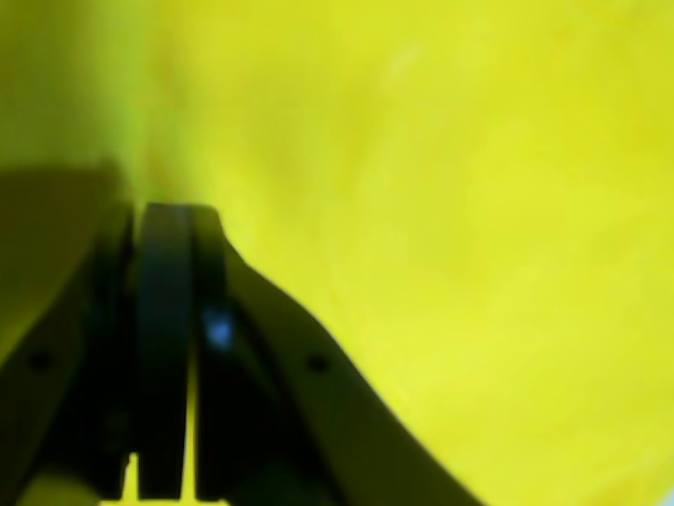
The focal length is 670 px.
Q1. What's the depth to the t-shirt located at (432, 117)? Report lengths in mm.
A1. 158

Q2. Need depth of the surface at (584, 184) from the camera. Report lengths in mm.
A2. 172

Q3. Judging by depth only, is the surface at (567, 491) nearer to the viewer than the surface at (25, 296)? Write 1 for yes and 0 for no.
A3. 0

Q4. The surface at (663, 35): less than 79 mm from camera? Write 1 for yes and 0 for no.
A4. 0

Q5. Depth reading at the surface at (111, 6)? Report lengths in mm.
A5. 135

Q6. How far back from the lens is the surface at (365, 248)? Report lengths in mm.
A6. 161

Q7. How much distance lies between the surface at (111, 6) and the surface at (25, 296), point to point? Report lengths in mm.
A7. 65

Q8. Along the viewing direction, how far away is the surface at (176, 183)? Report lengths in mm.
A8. 147

